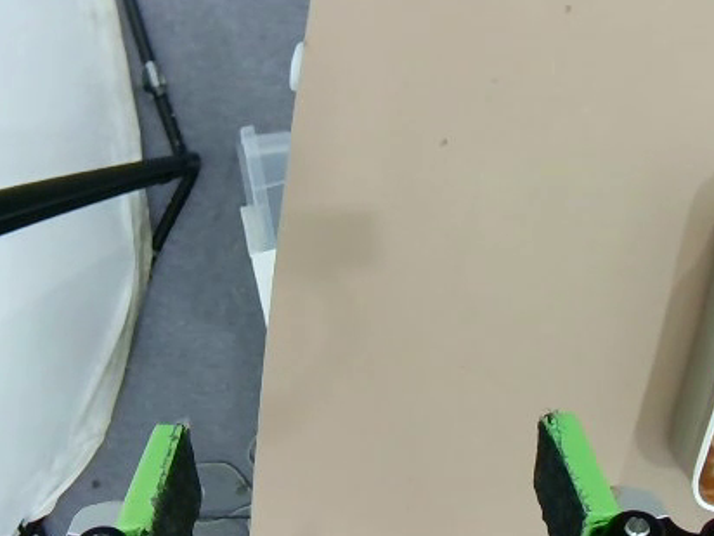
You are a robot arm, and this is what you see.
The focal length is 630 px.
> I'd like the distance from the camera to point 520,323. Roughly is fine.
0.33 m.
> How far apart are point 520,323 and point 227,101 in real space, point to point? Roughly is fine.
0.96 m.
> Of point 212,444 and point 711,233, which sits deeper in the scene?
Point 212,444.
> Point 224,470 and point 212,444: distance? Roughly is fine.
0.07 m.
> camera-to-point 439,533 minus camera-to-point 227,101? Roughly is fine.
-0.80 m.
